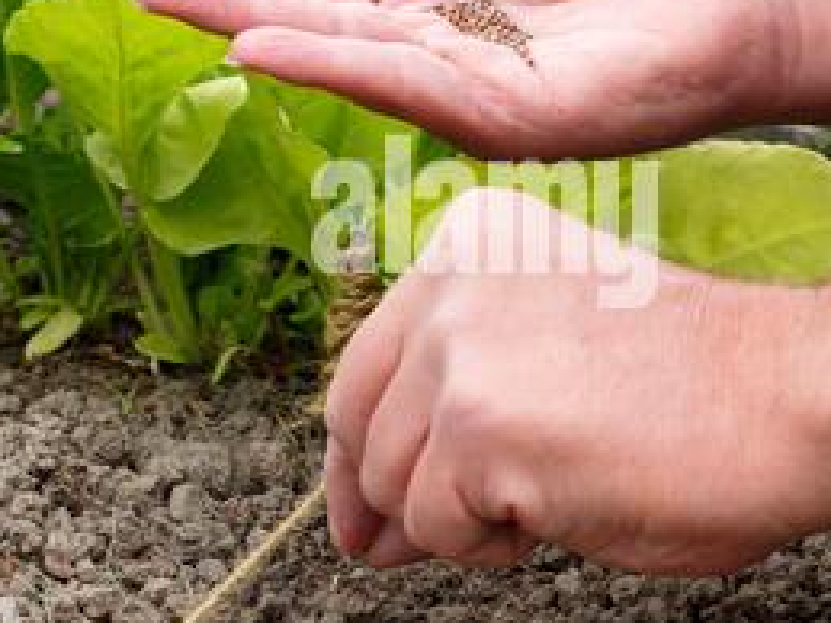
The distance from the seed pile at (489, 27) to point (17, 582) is sixteen centimetres.
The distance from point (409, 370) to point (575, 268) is four centimetres.
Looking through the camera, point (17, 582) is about seventy-eight centimetres away.
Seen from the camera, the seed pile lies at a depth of eighty-one centimetres.
